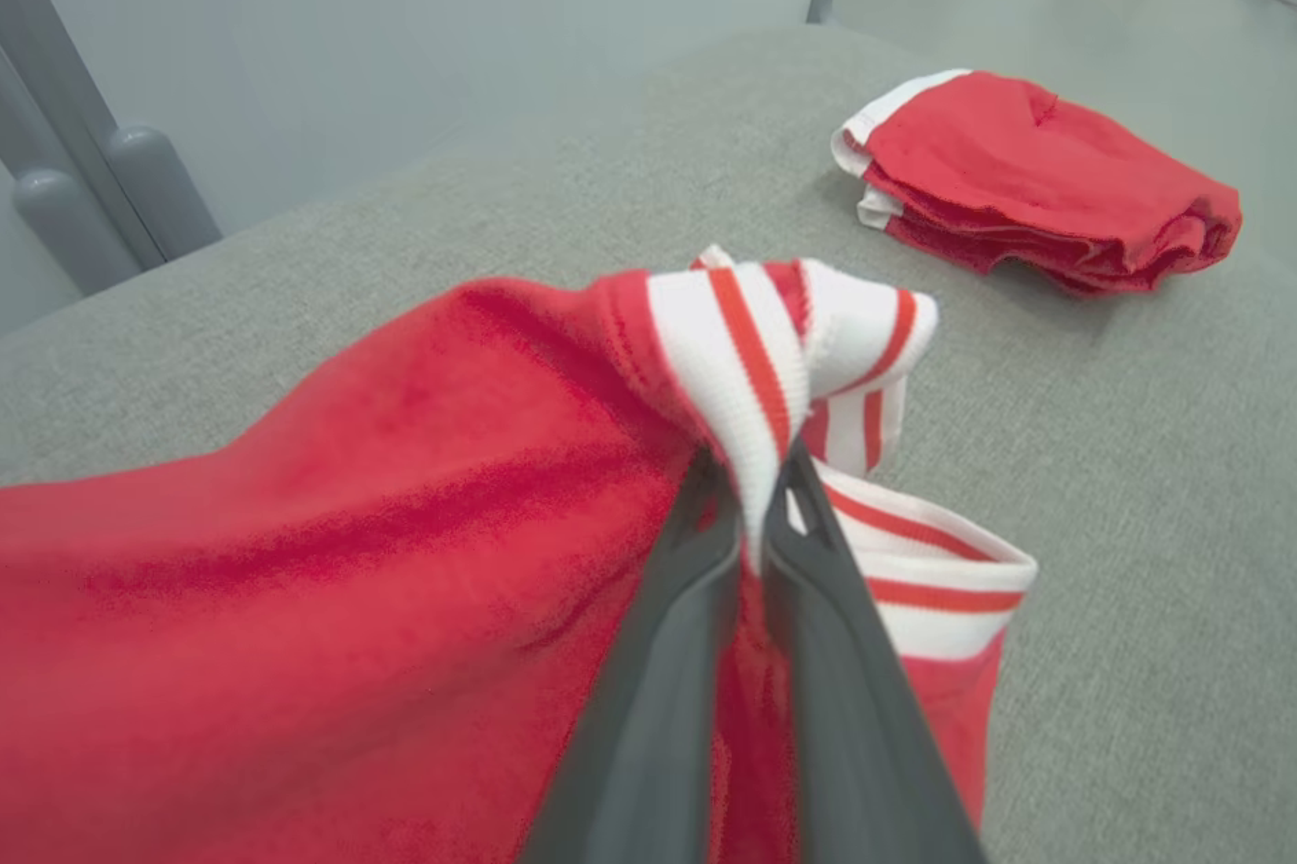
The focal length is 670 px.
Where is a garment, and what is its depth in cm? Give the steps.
Position in the image: (1010, 176)
Edge pixels: (853, 117), (1215, 261)
Size in pixels = sqrt((1215 - 853)**2 + (261 - 117)**2) = 390 px
True size ~ 16.9 cm
Distance from the camera = focal length * true size / size in pixels = 670 * 16.9 / 390 = 29.0 cm
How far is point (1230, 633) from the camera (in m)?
0.220
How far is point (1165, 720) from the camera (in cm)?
19.7
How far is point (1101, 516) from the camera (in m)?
0.233
